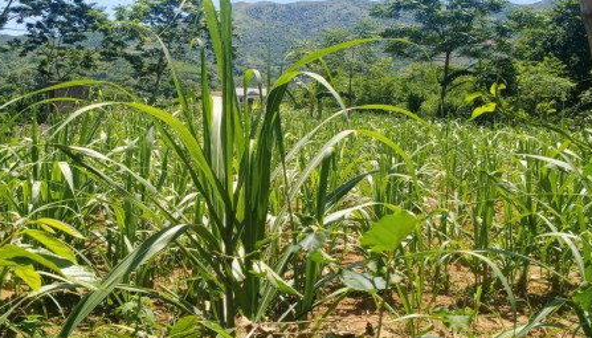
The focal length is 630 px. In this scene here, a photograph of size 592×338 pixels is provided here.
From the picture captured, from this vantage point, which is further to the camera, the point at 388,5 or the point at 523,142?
the point at 388,5

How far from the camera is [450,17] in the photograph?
1361 inches

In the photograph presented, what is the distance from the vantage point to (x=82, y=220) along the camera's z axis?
6.25 feet

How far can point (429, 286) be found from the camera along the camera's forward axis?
2.18 meters

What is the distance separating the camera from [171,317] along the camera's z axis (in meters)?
1.57

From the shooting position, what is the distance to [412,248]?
89.6 inches

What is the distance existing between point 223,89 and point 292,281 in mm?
741

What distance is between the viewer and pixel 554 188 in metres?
2.33

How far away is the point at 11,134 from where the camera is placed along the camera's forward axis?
2.72 metres

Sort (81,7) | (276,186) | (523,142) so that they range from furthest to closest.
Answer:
(81,7)
(523,142)
(276,186)

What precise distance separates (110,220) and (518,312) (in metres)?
1.31

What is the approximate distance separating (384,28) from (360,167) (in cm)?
3545

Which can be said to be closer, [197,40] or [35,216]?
[197,40]

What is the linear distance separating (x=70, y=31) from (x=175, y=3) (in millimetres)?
6426

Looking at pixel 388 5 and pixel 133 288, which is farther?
pixel 388 5

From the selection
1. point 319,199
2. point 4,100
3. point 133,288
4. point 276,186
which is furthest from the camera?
point 4,100

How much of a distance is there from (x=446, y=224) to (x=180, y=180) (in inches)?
40.6

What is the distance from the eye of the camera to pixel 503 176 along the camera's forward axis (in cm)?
356

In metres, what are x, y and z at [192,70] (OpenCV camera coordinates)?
(-0.39, -0.37, 2.35)

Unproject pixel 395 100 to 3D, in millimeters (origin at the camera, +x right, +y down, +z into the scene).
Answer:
(5132, -3620, 33528)

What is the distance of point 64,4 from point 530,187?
31.5m

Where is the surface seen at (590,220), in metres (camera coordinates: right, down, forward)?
(0.97, 0.17, 2.22)

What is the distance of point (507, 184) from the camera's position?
229 centimetres
